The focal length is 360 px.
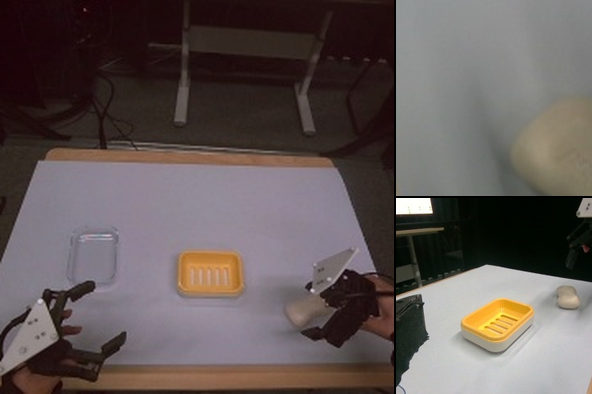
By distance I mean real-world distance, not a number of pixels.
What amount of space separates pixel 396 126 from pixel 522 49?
0.266 ft

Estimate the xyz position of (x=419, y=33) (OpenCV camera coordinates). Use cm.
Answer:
(-4.2, -3.6, 19.9)

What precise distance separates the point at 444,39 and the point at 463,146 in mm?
60

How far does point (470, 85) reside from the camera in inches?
7.71

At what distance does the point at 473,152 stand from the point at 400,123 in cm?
4.3

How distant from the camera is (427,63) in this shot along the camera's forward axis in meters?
0.20

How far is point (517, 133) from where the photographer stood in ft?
0.64

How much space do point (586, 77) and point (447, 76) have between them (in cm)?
7.7

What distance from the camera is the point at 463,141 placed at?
0.630ft

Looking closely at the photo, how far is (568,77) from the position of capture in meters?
0.20

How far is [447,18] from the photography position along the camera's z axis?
7.88 inches

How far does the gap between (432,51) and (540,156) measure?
0.273 feet

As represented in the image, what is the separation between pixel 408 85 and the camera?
194 millimetres

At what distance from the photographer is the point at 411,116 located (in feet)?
0.63

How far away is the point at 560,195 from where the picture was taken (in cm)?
16.3

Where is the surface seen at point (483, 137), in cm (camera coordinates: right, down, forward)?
(-0.6, 2.2, 19.2)

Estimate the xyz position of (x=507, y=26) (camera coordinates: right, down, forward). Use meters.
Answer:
(0.008, -0.040, 0.201)

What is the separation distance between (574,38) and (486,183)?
94mm
